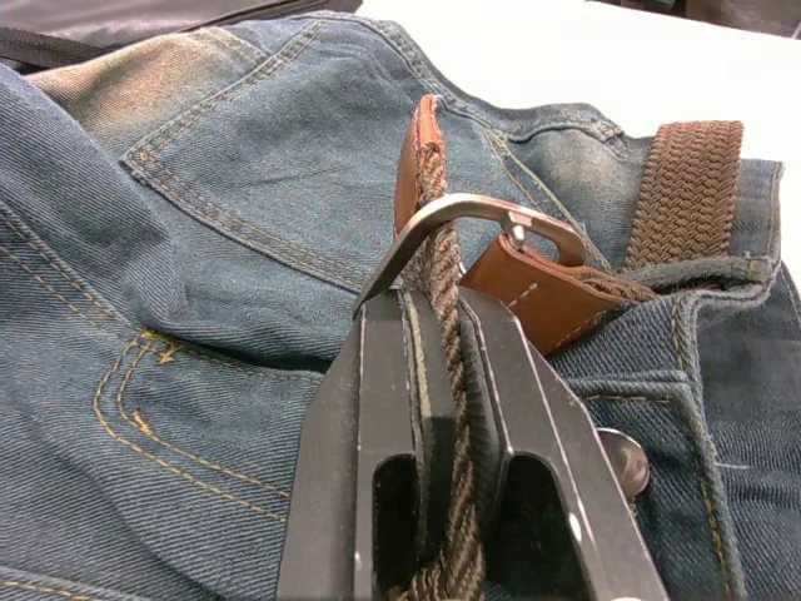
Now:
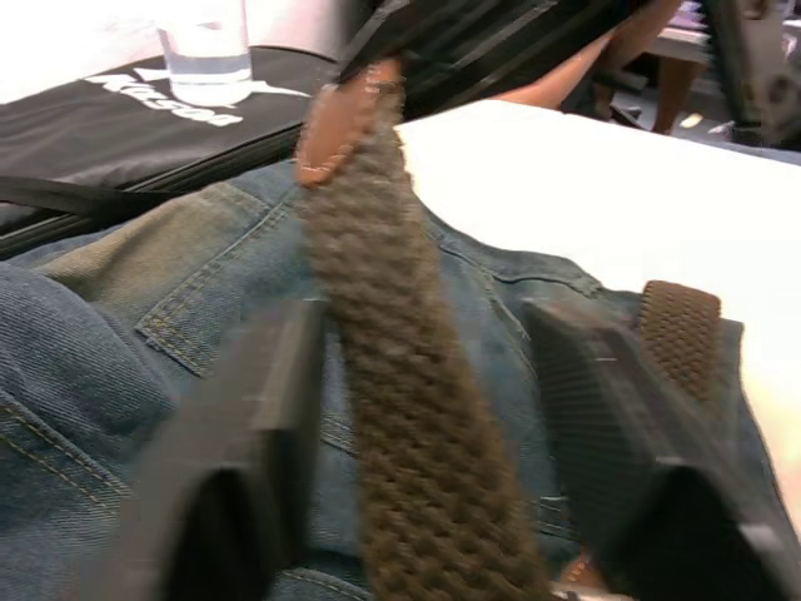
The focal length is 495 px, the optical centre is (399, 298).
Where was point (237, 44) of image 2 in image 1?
out of view
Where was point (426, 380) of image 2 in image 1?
moved
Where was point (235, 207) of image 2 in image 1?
[230, 51]
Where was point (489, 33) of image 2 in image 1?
out of view
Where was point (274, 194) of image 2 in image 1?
[272, 44]
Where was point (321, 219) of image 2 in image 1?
moved
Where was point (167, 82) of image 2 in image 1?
out of view
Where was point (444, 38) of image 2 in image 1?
out of view
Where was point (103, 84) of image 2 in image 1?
out of view
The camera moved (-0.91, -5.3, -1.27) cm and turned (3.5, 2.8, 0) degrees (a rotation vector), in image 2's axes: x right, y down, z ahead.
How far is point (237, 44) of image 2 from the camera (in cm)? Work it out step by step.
Match in image 1: out of view, so can't triangulate
Estimated depth ≈ 44.2 cm
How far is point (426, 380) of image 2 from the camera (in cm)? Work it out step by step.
Match in image 1: it moved, so can't triangulate
Estimated depth ≈ 8.1 cm
